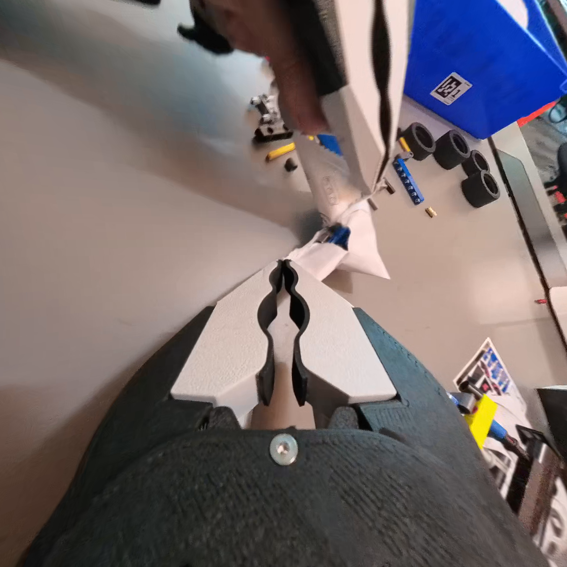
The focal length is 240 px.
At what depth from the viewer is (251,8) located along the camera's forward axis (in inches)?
3.87

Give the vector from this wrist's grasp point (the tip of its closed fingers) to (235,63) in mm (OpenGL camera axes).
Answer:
(-41, 173, -50)

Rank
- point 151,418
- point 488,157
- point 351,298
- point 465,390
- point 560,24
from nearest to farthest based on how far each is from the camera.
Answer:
point 151,418, point 465,390, point 351,298, point 488,157, point 560,24

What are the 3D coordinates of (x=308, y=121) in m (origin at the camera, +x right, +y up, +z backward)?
(0.013, 0.085, -0.125)

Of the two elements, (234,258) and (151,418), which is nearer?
(151,418)

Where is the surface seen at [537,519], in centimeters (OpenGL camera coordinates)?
(11.5, -10.7, -10.8)

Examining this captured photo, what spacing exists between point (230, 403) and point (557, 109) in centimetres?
526.8

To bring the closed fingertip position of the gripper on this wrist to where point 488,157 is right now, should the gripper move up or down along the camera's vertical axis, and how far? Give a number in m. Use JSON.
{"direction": "up", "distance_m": 0.190}

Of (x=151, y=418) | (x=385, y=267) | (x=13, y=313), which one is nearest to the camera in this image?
(x=151, y=418)

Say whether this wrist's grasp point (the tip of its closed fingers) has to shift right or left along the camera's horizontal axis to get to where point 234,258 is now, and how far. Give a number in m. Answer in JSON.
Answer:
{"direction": "left", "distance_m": 0.033}

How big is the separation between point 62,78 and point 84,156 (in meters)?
0.052

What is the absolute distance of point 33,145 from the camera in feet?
0.410

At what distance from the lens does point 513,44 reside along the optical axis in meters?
0.262

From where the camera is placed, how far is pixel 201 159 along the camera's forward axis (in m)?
0.166

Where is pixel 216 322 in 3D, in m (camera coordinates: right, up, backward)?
(-0.025, -0.014, -0.087)

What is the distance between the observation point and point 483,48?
10.55 inches

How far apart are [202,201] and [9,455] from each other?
14.8cm

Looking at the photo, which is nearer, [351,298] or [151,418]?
[151,418]

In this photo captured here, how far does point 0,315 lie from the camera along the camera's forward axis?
103 mm

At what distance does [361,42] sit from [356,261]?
0.341 ft

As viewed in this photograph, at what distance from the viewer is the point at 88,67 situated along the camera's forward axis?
0.148 meters

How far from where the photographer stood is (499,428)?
12.1cm

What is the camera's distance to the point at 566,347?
0.325 m

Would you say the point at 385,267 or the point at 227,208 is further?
the point at 385,267

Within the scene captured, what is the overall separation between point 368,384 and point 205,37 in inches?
8.32

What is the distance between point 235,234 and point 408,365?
0.128 metres

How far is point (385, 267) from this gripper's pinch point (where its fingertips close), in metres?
0.113
